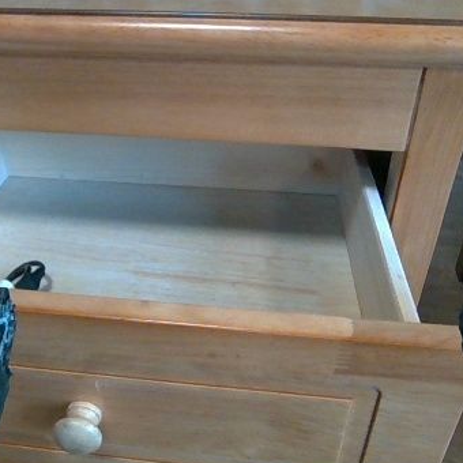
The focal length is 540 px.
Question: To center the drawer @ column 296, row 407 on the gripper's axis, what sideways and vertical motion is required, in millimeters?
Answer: 46 right, 156 down

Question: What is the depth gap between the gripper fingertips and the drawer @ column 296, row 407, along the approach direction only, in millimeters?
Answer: 95

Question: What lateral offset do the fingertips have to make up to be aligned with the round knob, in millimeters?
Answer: 60 left

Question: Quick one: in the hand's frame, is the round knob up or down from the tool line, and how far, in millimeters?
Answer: 171 down

